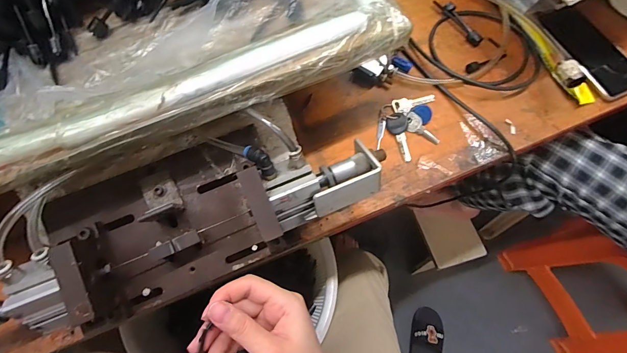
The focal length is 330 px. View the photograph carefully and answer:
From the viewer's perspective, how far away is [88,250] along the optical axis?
0.316 m

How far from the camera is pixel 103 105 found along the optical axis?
294 mm

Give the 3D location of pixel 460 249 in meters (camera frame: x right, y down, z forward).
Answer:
(0.400, 0.200, 0.921)

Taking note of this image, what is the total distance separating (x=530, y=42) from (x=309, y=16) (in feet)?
1.229

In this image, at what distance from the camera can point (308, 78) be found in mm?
329

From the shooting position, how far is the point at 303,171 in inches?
13.06

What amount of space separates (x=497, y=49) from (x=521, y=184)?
242mm

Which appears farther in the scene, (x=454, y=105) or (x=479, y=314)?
(x=479, y=314)

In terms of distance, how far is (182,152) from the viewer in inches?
14.77

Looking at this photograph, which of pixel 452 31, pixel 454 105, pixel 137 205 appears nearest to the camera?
pixel 137 205

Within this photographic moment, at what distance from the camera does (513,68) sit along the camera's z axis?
49.8cm

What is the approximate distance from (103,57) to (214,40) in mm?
119

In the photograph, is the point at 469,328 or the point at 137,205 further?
the point at 469,328

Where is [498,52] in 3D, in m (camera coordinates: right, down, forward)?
(0.274, -0.183, 0.502)

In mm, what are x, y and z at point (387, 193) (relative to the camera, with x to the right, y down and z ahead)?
(92, 22, 421)

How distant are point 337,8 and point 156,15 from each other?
18.7cm

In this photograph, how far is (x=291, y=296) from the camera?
272 mm

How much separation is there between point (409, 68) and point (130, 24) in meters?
0.356

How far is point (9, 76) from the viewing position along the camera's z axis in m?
0.298

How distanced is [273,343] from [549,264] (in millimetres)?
978

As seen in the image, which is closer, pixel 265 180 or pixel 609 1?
pixel 265 180

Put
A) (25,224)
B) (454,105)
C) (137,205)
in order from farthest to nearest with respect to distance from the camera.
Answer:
(454,105) > (137,205) > (25,224)

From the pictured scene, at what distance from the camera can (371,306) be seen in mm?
530
